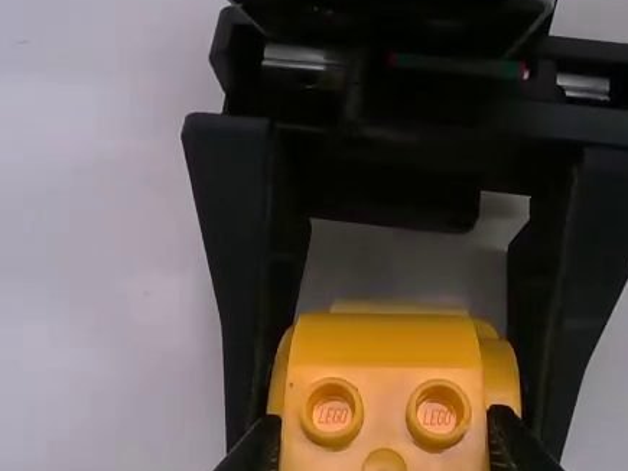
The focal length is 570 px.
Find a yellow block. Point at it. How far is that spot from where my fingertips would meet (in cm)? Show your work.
Where the fingertips would meet: pixel (384, 442), depth ≈ 9.5 cm
Yellow block: pixel (384, 442), depth ≈ 8.4 cm
Forward = object depth - fingertip depth = 8.4 - 9.5 = -1.1 cm
Right of the fingertips ≈ 0.0 cm
Down from the fingertips ≈ -0.4 cm
Distance = √(forward² + right² + down²) = √((-1.1)² + 0.0² + (-0.4)²) = 1.2 cm
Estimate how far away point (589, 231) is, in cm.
11.5
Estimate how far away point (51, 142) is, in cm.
21.3
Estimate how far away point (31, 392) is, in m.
0.153
